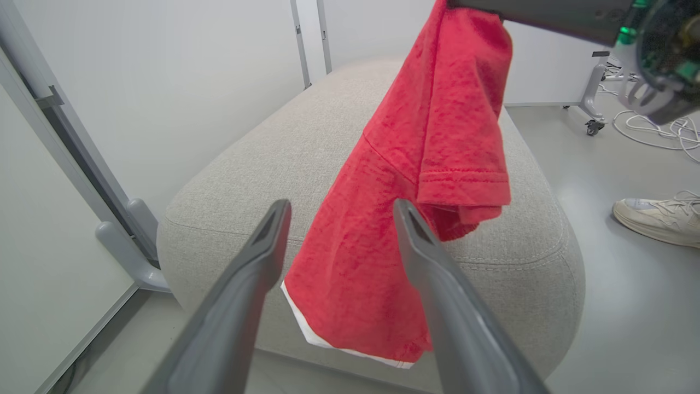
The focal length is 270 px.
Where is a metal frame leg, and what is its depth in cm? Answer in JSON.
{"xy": [131, 251], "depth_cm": 58.4}
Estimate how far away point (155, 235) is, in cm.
63.3
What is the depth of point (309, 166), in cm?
37.0
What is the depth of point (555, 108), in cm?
131.5
